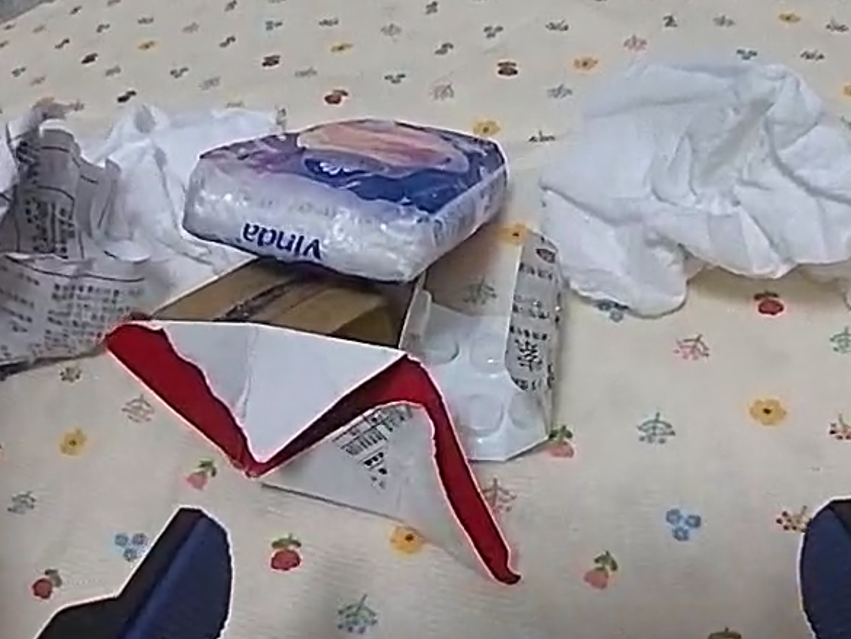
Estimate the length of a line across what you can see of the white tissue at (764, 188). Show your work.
Actual span: about 4.7 cm
Edges: (759, 276), (771, 65)
Apparent span = sqrt((771 - 759)^2 + (276 - 65)^2) = 211 px
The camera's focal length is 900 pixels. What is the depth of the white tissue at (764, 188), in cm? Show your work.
Distance from the camera = focal length * actual span / apparent span = 900 * 4.7 / 211 = 20.0 cm
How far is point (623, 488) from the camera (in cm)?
17.8
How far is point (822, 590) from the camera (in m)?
0.11
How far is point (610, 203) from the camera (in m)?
0.22
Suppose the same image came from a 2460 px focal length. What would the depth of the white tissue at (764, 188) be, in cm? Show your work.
Distance from the camera = focal length * actual span / apparent span = 2460 * 4.7 / 211 = 54.8 cm
